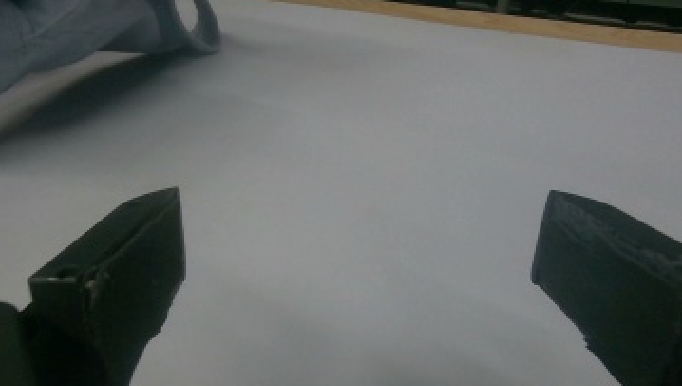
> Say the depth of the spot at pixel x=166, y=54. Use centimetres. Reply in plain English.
The estimated depth of the spot at pixel x=166, y=54 from the camera is 39.2 centimetres.
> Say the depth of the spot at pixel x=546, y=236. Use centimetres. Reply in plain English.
The estimated depth of the spot at pixel x=546, y=236 from the camera is 8.8 centimetres.
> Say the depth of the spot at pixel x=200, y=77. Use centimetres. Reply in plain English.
The estimated depth of the spot at pixel x=200, y=77 from the camera is 35.3 centimetres.
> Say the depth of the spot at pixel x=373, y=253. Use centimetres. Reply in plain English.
The estimated depth of the spot at pixel x=373, y=253 from the camera is 20.4 centimetres.
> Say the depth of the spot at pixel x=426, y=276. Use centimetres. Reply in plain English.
The estimated depth of the spot at pixel x=426, y=276 from the camera is 19.3 centimetres.
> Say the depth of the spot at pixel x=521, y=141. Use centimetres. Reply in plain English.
The estimated depth of the spot at pixel x=521, y=141 from the camera is 26.4 centimetres.
